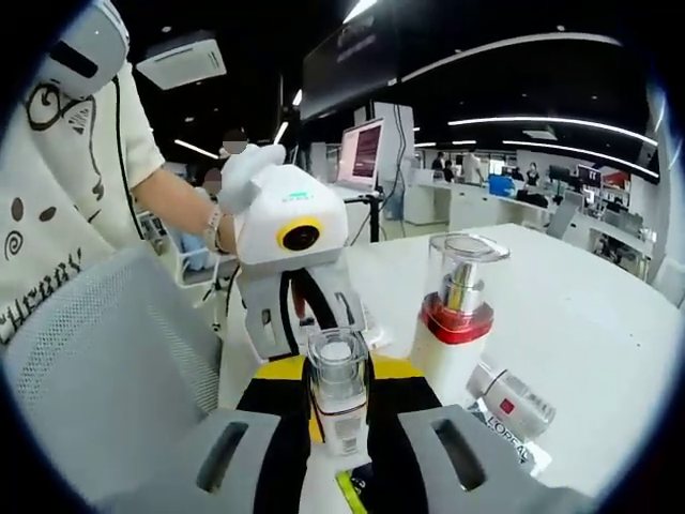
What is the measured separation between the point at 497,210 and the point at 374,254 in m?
2.216

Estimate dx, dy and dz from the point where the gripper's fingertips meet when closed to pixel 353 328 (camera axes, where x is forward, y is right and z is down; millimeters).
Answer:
(33, 0, -4)

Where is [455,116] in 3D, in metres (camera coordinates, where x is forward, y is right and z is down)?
(3.695, 2.499, -3.032)

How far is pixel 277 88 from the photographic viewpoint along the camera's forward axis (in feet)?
3.584

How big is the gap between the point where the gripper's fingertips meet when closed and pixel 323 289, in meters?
0.057

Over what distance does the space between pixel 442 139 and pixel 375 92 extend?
5.100 m

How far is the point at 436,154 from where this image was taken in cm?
459.3

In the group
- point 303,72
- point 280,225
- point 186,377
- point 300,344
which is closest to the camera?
point 280,225

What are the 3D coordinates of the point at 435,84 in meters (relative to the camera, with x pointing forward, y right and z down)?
(2.781, 1.652, -2.979)

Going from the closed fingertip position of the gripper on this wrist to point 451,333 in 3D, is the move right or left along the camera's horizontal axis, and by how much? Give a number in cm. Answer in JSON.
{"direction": "right", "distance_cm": 4.6}

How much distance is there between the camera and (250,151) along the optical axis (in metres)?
0.127

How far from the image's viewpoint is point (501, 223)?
80.69 inches

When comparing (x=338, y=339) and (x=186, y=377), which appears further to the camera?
(x=186, y=377)

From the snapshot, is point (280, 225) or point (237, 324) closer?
point (280, 225)

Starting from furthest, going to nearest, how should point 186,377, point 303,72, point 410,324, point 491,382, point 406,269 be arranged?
point 303,72 > point 406,269 > point 410,324 > point 186,377 > point 491,382

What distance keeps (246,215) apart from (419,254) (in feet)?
1.632

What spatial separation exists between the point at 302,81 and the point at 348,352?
1.108m

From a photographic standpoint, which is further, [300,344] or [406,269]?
[406,269]

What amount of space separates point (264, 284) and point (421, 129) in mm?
5532

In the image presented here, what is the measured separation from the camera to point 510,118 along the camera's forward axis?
9.212 ft

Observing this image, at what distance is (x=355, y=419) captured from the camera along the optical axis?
100 mm

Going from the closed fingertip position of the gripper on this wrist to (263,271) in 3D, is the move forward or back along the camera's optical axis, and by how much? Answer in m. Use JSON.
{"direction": "forward", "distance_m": 0.025}

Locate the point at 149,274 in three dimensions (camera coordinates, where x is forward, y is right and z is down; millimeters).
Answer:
(193, -218, 20)

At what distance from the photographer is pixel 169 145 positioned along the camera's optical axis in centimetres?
329.3

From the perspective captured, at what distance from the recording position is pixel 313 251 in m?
0.150

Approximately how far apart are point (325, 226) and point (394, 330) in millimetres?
211

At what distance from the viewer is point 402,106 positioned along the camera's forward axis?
3.640 meters
